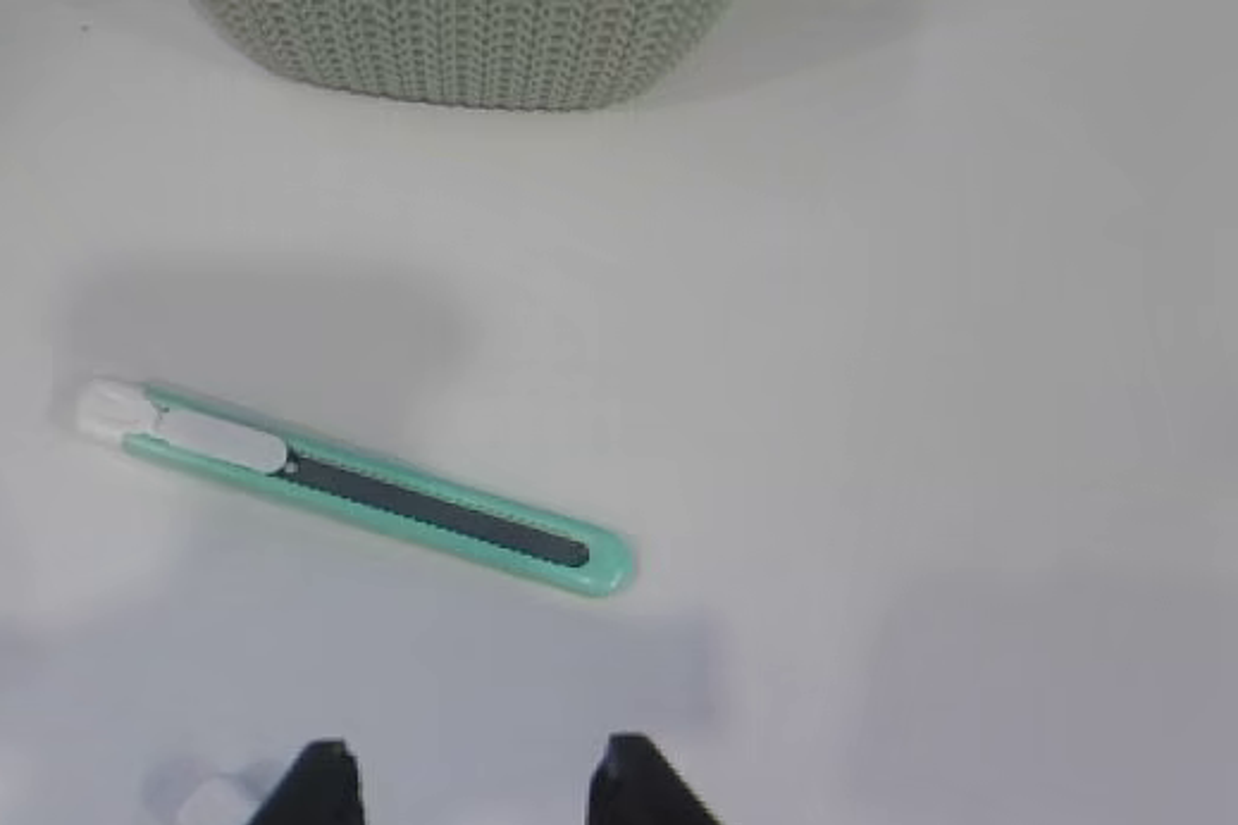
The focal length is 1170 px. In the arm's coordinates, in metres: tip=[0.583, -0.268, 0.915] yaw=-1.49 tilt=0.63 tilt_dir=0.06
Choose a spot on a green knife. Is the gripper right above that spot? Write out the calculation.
Green knife: pixel (358, 489)
Spot straight below the gripper: (448, 769)
Offset right in the image ≈ -0.020 m
Offset up in the image ≈ 0.061 m
Image right, in the arm's axes = (cos(yaw), sin(yaw)) = (cos(-1.49), sin(-1.49)) = (0.081, -0.997)
Image up, in the arm's axes = (-sin(yaw), cos(yaw)) = (0.997, 0.081)
Move = offset right * image right + offset up * image up = -0.020 * (0.081, -0.997) + 0.061 * (0.997, 0.081) = (0.059, 0.025) m
Target = tip + move = (0.583, -0.268) + (0.059, 0.025) = (0.642, -0.243) m
Length of the move = sqrt(0.059^2 + 0.025^2) = 0.064 m
Lined up (within 0.02 m)? 0.064 >= 0.02, so no
